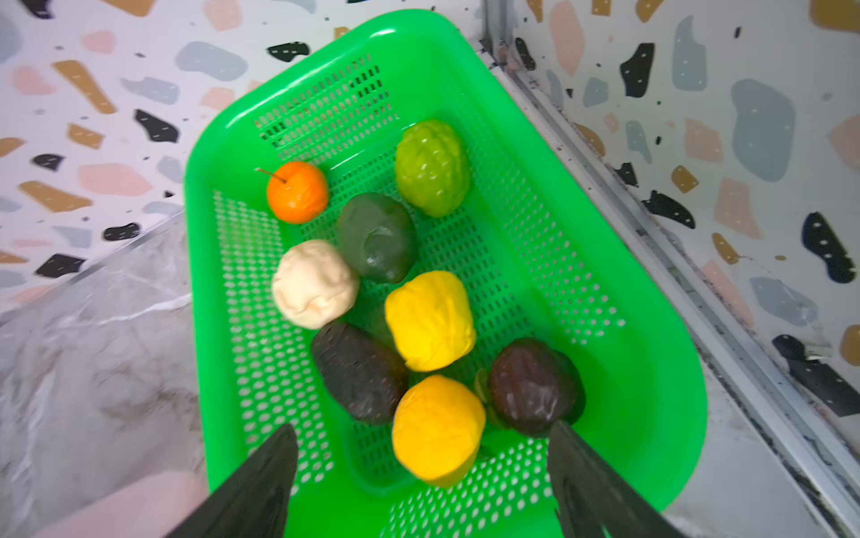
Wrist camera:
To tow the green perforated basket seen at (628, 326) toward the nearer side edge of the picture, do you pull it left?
No.
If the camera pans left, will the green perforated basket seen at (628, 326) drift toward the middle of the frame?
No.
